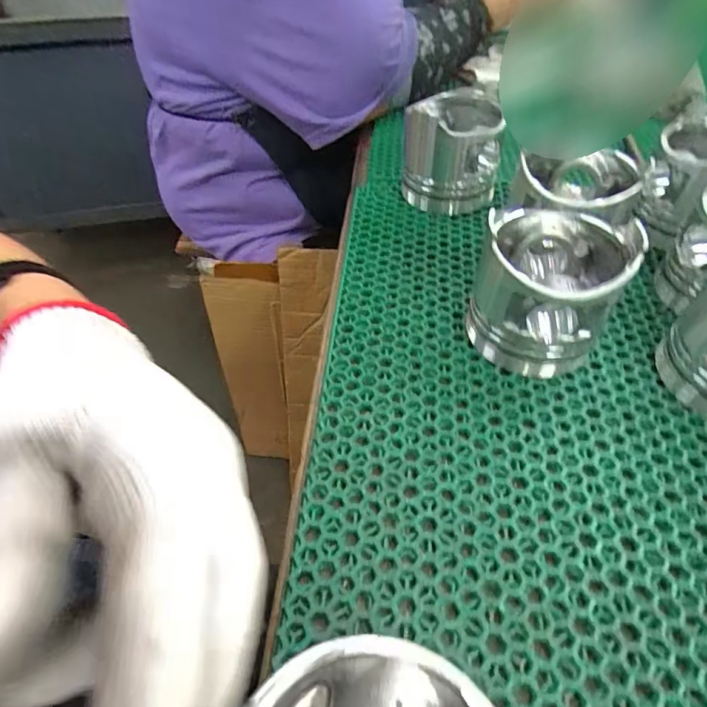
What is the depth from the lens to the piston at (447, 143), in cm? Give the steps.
Edge pixels: (453, 89), (453, 216)
Real span across the view ≈ 12.2 cm
Span in pixels = 216 - 89 = 127 px
Focal length ≈ 470 px
Depth = focal length · real span / span in pixels = 470 · 12.2 / 127 = 45.1 cm
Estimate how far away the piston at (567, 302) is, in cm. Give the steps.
Edge pixels: (474, 272), (638, 272)
Real span across the view ≈ 11.3 cm
Span in pixels = 638 - 474 = 164 px
Depth = focal length · real span / span in pixels = 470 · 11.3 / 164 = 32.4 cm
